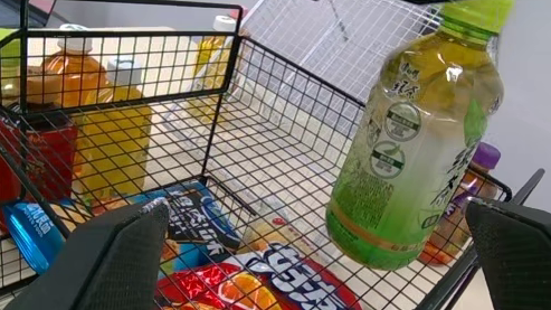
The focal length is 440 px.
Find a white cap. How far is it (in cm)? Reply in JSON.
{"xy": [123, 71], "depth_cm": 36.7}
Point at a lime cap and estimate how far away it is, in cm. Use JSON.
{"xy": [486, 12], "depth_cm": 18.9}
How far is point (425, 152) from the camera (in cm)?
21.0
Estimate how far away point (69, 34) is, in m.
0.27
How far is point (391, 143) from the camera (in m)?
0.22
